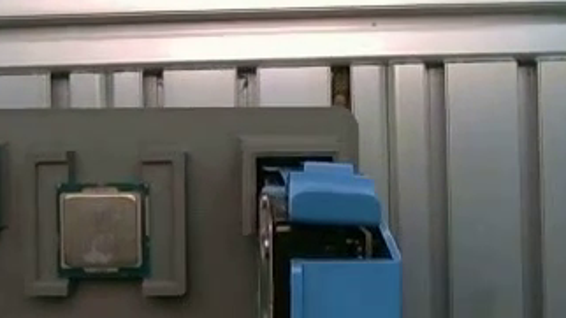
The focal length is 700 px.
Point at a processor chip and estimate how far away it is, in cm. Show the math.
Position in the image: (102, 218)
Opposite edges: (100, 186), (103, 274)
Size in the image = √((103 − 100)² + (274 − 186)²) = 88 px
Actual size ≈ 3.5 cm
Depth = focal length × actual size ÷ size in the image = 700 × 3.5 ÷ 88 = 27.8 cm
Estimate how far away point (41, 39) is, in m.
0.298
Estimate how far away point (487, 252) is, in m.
0.299
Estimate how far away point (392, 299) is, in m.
0.117
